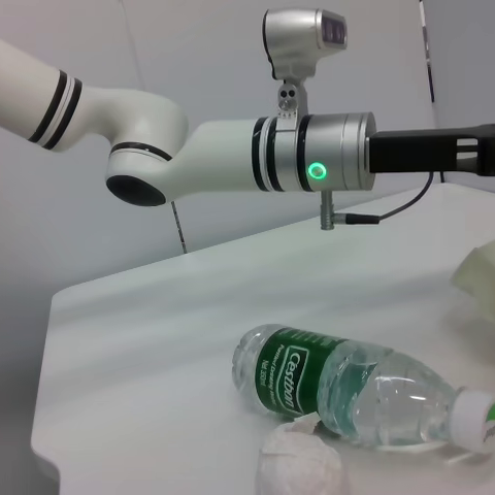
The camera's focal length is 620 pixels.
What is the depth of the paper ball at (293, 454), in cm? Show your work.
True size ≈ 4.2 cm
Endpoints: (259, 454), (338, 454)
Apparent size = 338 − 259 = 79 px
Distance = focal length × true size ÷ apparent size = 620 × 4.2 ÷ 79 = 33.0 cm
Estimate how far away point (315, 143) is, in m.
0.45
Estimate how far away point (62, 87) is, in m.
0.50
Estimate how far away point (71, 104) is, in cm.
50.7
